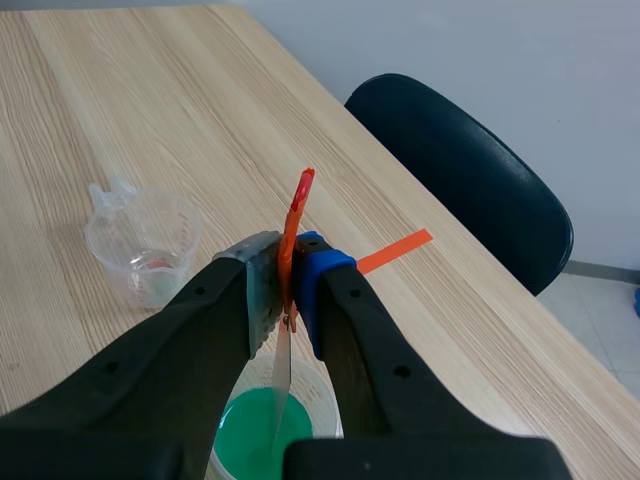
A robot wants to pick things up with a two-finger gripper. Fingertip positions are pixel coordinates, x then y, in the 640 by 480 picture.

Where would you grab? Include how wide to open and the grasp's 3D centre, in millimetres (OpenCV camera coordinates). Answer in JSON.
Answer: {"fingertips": [[97, 296], [124, 260]], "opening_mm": 39, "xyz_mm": [-184, 34, 334]}

